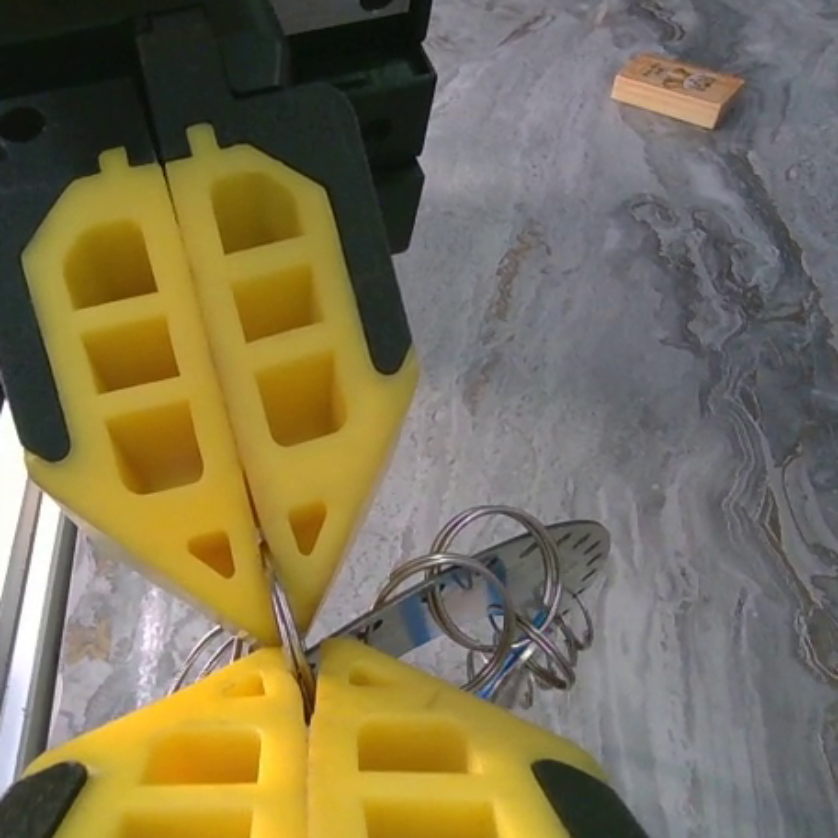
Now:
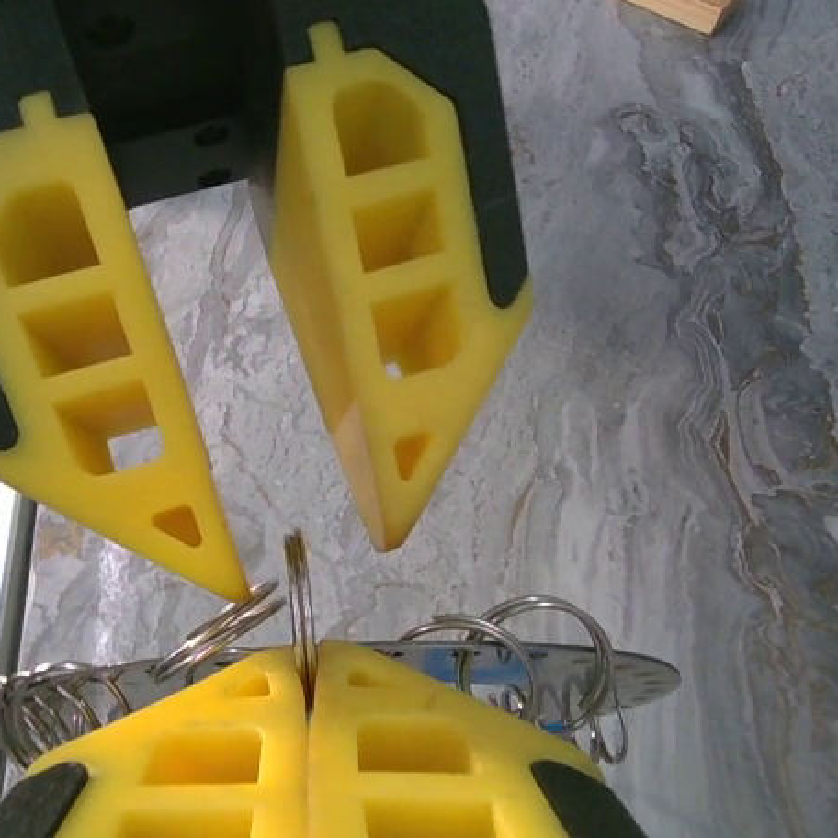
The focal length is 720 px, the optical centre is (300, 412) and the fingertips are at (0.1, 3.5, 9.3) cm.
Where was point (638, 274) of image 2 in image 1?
[665, 355]
